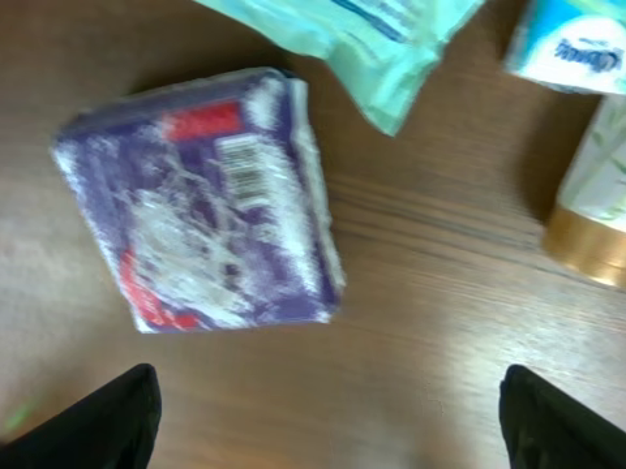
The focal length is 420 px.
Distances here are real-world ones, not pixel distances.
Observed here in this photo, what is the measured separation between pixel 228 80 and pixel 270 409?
0.256 m

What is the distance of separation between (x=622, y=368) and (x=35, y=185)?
1.354 feet

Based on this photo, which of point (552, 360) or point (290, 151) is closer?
point (290, 151)

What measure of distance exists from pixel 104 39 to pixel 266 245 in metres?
0.153

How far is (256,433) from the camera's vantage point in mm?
358

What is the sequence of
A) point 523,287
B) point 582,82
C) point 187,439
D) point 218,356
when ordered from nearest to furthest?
point 582,82 → point 523,287 → point 218,356 → point 187,439

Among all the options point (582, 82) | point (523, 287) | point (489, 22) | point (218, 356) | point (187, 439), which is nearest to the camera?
point (582, 82)

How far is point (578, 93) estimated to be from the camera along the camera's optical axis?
210mm

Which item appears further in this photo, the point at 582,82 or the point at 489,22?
the point at 489,22

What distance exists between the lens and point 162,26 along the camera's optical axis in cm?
23.2

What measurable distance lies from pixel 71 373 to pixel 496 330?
345 millimetres

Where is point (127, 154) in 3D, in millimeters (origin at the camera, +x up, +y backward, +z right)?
(38, -203, -88)

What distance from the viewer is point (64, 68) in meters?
0.252

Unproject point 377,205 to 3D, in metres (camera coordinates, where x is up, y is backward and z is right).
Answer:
(0.018, -0.254, 0.039)

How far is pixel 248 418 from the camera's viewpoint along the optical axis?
0.352 m

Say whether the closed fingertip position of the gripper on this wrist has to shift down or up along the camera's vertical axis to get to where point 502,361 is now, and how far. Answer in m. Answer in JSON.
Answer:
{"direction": "down", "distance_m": 0.053}

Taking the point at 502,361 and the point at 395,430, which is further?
the point at 395,430

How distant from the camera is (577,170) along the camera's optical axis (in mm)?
207

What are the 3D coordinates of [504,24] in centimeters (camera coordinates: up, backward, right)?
(10.3, -20.3, 9.4)

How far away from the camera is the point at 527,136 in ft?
0.732

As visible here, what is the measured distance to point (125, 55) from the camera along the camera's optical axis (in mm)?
243

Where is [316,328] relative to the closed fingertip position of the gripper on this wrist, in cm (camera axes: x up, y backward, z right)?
(-3.3, -20.6, 0.0)

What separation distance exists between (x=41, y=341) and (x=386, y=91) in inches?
13.46

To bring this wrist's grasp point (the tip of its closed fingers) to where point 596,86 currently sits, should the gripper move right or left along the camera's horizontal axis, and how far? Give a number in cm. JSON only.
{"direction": "right", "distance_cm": 12.0}

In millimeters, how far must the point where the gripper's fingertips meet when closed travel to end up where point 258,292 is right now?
131

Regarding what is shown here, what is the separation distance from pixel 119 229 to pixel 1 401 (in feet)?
1.001

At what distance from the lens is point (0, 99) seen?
0.878 ft
